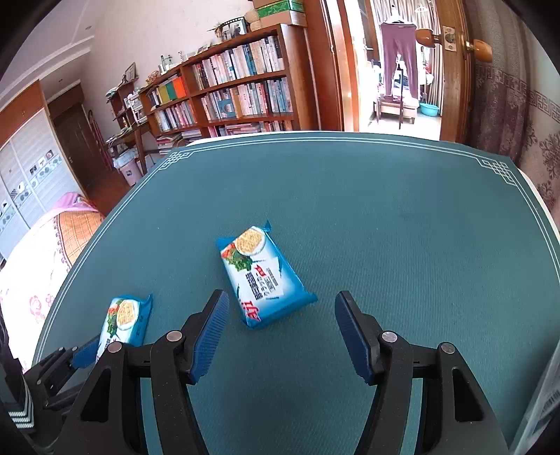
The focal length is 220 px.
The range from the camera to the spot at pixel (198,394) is 12 centimeters.
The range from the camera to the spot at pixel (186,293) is 18 centimeters.
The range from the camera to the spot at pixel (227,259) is 17 centimeters.
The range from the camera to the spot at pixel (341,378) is 11 centimeters.
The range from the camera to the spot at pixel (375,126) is 230 centimeters.
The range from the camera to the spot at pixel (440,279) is 14 centimeters.
